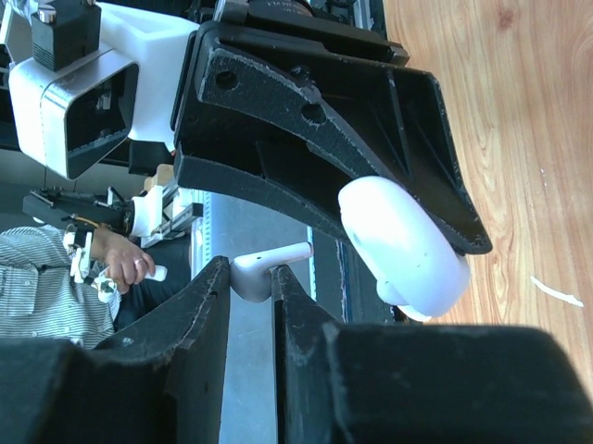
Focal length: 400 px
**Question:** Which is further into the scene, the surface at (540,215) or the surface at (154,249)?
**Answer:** surface at (154,249)

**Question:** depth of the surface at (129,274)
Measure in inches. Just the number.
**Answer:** 30.7

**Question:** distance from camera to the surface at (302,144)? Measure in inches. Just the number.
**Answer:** 7.3

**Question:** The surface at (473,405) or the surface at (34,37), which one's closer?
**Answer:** surface at (473,405)

